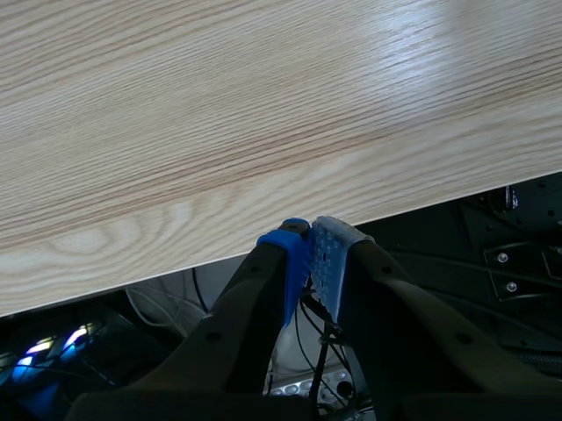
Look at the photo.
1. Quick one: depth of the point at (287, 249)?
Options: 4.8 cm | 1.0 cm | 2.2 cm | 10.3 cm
10.3 cm
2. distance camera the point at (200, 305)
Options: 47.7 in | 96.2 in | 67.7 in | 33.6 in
33.6 in
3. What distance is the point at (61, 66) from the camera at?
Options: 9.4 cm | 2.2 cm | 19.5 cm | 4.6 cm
19.5 cm
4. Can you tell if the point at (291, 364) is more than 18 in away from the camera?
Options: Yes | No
Yes
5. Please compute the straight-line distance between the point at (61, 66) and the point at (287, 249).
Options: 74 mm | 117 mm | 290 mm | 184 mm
184 mm
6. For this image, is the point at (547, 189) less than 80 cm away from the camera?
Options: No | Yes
Yes
